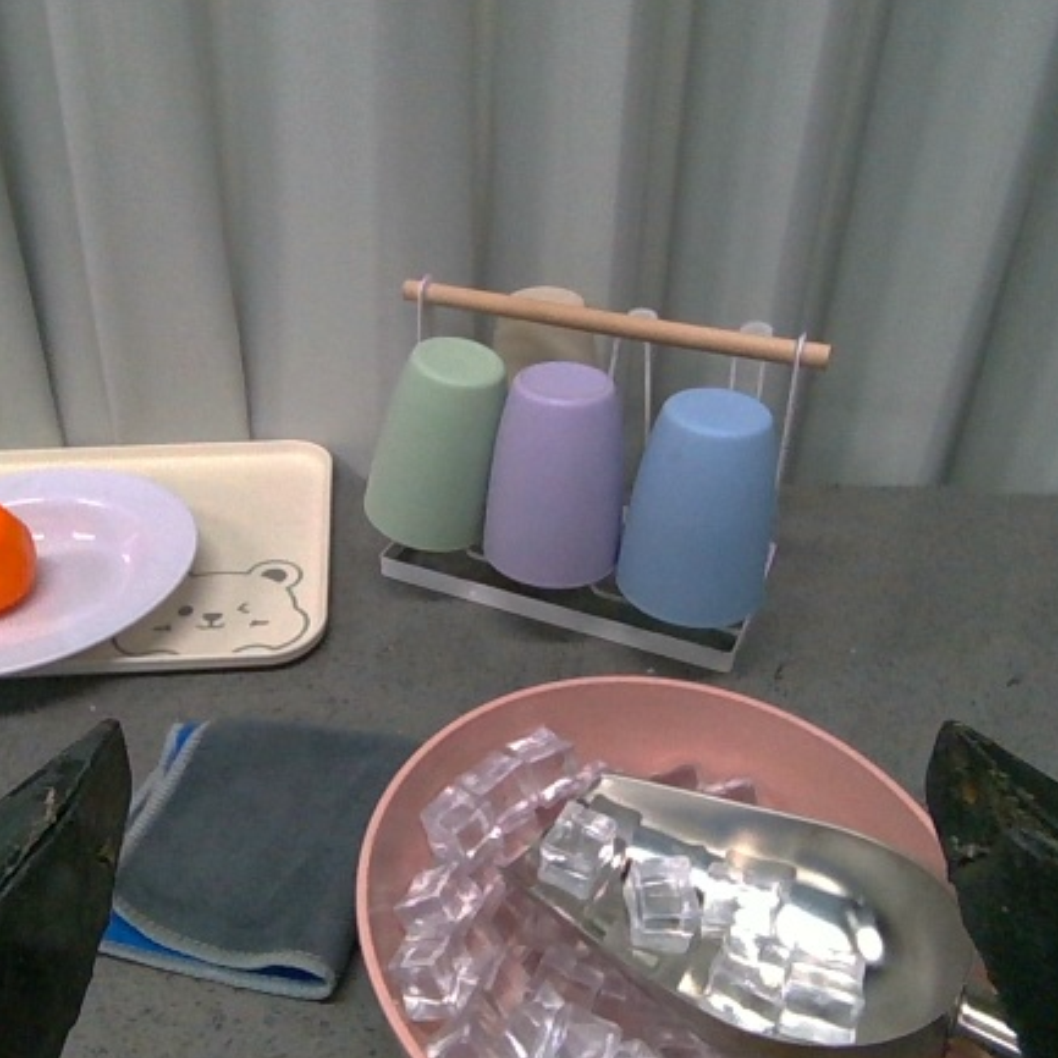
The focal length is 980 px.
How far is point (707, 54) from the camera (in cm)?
63.9
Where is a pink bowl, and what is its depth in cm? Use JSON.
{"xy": [641, 724], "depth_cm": 39.7}
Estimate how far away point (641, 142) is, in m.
0.64
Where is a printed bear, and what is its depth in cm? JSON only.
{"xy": [245, 612], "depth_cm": 60.7}
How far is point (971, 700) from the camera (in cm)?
53.9
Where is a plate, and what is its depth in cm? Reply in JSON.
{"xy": [116, 538], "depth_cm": 65.5}
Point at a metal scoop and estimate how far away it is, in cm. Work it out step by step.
Location: (766, 834)
Edge pixels: (716, 1043), (862, 835)
Apparent size = sqrt((862 - 716)^2 + (1043 - 835)^2) = 254 px
Real size: about 8.2 cm
Depth = focal length * real size / apparent size = 980 * 8.2 / 254 = 31.6 cm
